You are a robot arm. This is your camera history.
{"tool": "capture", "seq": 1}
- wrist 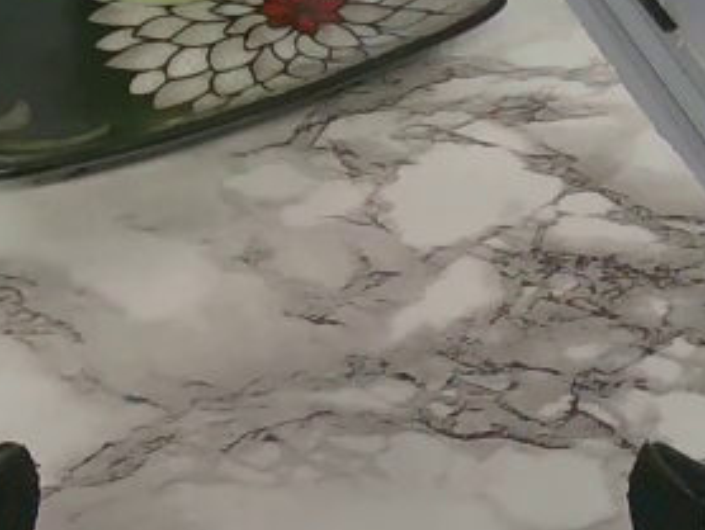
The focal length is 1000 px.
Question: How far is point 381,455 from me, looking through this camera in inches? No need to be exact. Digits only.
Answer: 10

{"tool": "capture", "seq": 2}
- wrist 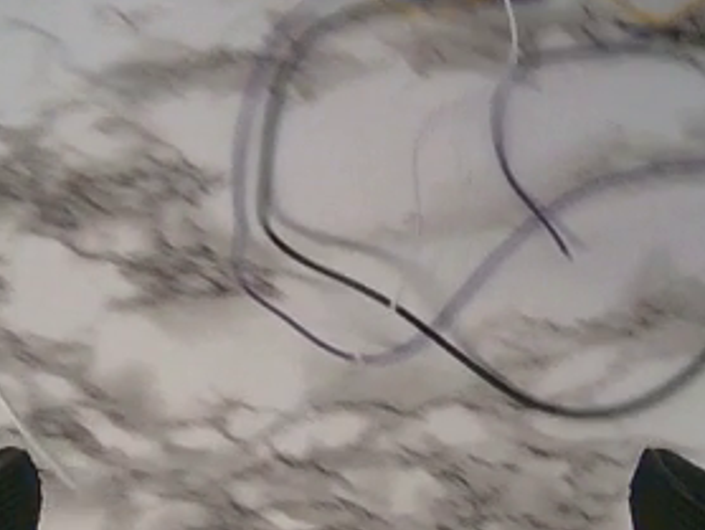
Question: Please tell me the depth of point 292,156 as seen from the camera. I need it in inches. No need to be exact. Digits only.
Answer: 15

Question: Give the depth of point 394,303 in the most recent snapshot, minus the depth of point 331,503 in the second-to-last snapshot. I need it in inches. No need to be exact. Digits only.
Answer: 4

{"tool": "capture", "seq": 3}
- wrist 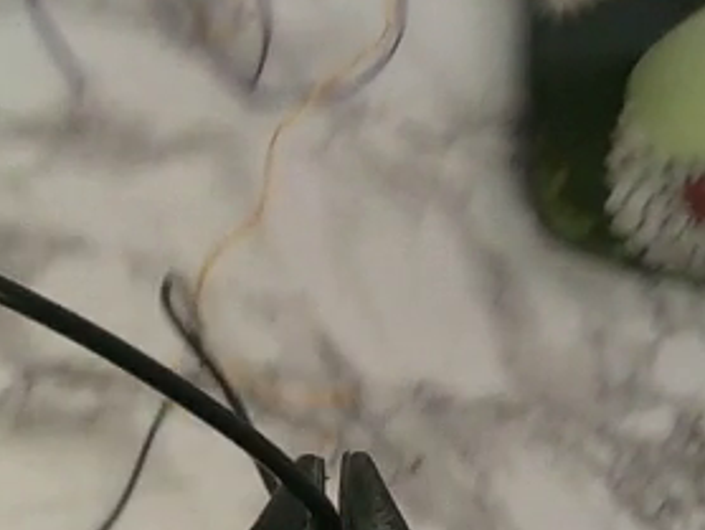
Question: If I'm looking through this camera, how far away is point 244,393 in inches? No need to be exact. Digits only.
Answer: 16

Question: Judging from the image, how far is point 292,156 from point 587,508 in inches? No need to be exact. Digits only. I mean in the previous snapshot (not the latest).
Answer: 7

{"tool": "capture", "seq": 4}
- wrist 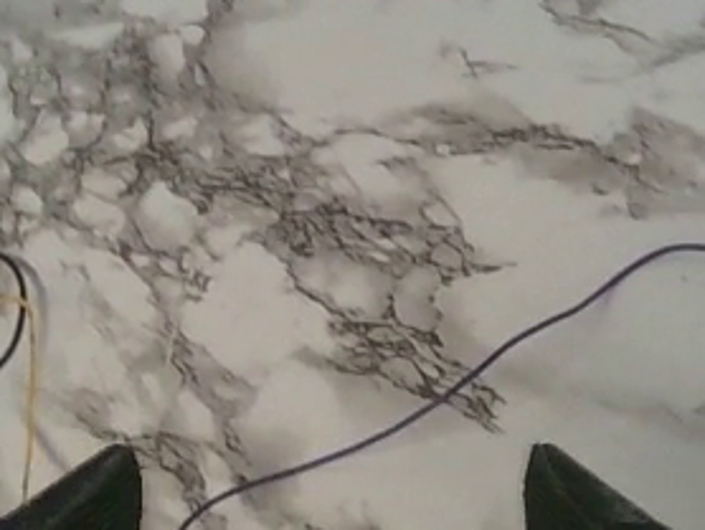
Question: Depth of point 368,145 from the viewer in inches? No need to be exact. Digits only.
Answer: 14

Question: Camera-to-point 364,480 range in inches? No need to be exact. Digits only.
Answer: 11

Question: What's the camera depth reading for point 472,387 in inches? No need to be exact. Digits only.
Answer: 11

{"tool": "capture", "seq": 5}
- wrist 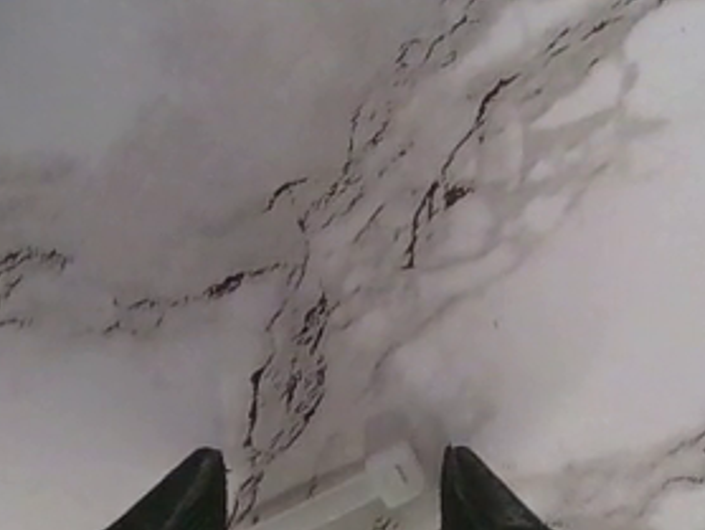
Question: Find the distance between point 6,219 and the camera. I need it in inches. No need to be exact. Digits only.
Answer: 6

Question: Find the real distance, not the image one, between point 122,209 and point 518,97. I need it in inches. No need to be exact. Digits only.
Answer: 2

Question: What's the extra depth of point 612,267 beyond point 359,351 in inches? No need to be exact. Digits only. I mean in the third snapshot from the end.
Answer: 3

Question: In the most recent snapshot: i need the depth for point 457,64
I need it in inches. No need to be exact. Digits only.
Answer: 6

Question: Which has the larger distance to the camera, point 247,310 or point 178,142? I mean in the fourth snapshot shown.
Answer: point 178,142

